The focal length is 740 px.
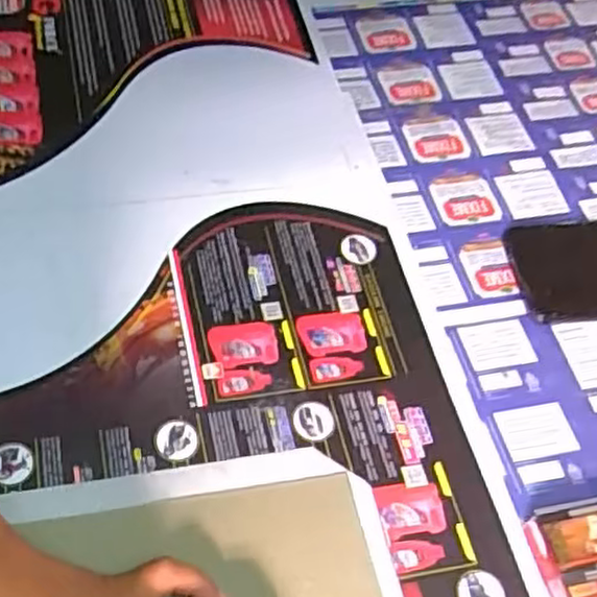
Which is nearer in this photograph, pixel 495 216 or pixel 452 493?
pixel 452 493

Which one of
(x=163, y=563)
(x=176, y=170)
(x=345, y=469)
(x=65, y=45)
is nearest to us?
(x=163, y=563)

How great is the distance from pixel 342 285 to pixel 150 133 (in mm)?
175

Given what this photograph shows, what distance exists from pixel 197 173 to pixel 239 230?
5.4 centimetres

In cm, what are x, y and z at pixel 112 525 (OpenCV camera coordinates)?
(-9.6, 11.7, 36.6)

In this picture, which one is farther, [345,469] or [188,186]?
[188,186]

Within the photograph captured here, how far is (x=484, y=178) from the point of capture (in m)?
0.555

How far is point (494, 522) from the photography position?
412 mm

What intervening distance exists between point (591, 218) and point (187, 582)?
38.3 cm

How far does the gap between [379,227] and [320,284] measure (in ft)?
0.222

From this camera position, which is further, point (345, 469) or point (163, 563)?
point (345, 469)

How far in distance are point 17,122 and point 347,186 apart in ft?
0.781

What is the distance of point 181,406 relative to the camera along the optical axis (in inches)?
16.33

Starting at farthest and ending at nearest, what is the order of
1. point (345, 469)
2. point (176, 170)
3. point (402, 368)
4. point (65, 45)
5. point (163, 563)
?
point (65, 45) → point (176, 170) → point (402, 368) → point (345, 469) → point (163, 563)

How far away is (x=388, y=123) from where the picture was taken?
1.878ft

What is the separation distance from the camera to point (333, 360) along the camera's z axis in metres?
0.452

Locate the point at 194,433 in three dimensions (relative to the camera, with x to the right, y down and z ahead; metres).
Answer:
(-0.059, 0.076, 0.407)

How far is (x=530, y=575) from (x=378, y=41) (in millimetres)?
427

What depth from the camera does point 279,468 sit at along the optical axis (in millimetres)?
406

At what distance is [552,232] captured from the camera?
535 millimetres

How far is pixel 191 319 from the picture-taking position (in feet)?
1.482

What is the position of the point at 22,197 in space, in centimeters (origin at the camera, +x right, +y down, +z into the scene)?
(-18.3, -6.6, 47.3)

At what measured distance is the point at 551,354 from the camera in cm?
48.1
